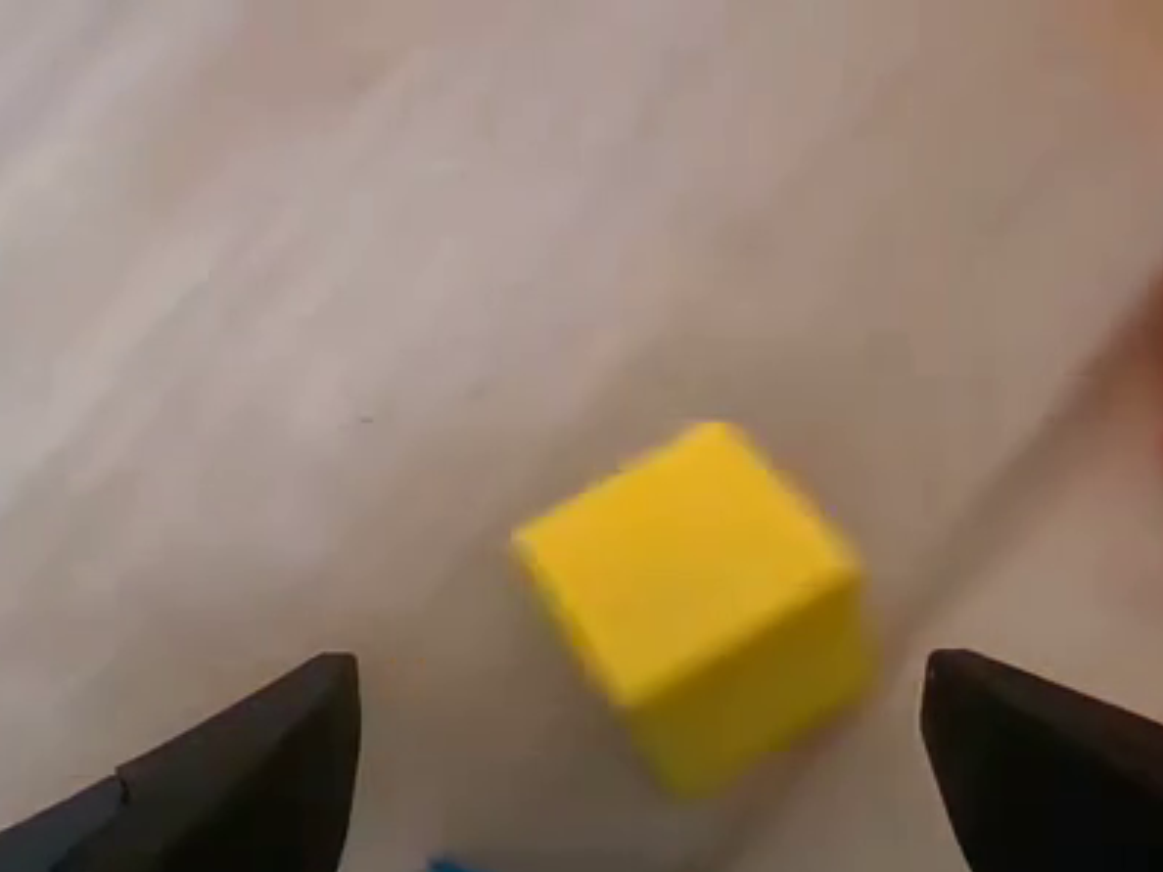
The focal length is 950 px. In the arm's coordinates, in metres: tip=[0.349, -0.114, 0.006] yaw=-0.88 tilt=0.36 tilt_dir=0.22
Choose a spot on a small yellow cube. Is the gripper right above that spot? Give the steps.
Small yellow cube: pixel (694, 597)
Going straight down, the gripper lands at: (633, 704)
Error right in the image: about 0.004 m
Error up in the image: about 0.013 m
Image right, in the arm's axes = (cos(yaw), sin(yaw)) = (cos(-0.88), sin(-0.88)) = (0.637, -0.771)
Image up, in the arm's axes = (-sin(yaw), cos(yaw)) = (0.771, 0.637)
Move = error right * image right + error up * image up = 0.004 * (0.637, -0.771) + 0.013 * (0.771, 0.637) = (0.013, 0.005) m
New position = tip + move = (0.349, -0.114) + (0.013, 0.005) = (0.362, -0.109) m
Distance to move = sqrt(0.013^2 + 0.005^2) = 0.014 m
Lined up (within 0.02 m)? 0.014 < 0.02, so yes
